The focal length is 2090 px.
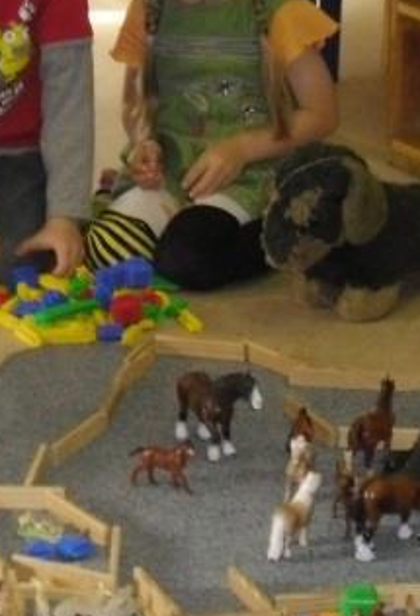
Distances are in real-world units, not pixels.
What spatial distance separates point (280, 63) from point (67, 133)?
12.0 inches

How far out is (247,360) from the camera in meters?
2.43

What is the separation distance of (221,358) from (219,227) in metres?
0.28

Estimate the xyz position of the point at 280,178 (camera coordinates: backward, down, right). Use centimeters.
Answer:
(-249, -15, 8)

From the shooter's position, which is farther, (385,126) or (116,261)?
(385,126)

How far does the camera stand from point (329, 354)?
2459 millimetres

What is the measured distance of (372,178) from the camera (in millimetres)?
2504

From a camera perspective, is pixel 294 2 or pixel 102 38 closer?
pixel 294 2

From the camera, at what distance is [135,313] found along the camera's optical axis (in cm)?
252

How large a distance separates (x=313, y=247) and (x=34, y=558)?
0.70 meters

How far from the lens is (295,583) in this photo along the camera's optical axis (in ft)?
6.29

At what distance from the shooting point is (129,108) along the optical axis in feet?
9.21

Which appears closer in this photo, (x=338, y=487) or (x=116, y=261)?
(x=338, y=487)

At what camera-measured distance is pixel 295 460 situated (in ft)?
6.54

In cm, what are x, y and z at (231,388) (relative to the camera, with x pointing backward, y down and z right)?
(-216, 8, 2)

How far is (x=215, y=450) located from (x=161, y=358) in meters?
0.29

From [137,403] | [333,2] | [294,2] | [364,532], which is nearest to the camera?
[364,532]

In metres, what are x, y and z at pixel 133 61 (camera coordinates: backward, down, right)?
(-2.81, -0.33, -0.10)

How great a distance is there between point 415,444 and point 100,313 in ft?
2.06

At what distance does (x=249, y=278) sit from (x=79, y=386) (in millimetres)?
416

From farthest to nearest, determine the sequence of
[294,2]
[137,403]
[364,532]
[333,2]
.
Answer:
[333,2], [294,2], [137,403], [364,532]

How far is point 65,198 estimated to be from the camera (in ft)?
8.83

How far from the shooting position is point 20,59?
2.70m
